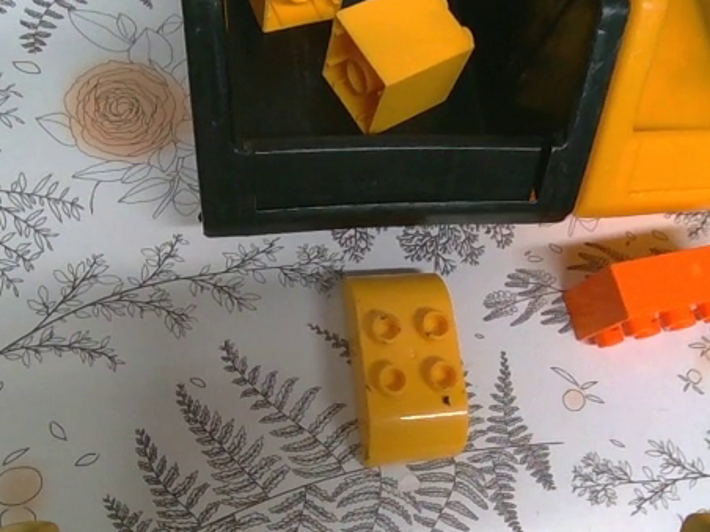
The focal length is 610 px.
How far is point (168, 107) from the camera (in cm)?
21.8
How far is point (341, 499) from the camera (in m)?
0.192
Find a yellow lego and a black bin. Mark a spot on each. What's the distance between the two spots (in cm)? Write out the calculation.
Yellow lego: at (396, 55), depth: about 20.1 cm
Black bin: at (498, 156), depth: about 18.7 cm
Difference in the image plane: about 4.8 cm
Depth difference = 20.1 - 18.7 = 1.4 cm
Distance = sqrt(difference in the image plane^2 + depth difference^2) = sqrt(4.8^2 + 1.4^2) = 5.0 cm
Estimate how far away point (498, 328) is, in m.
0.219
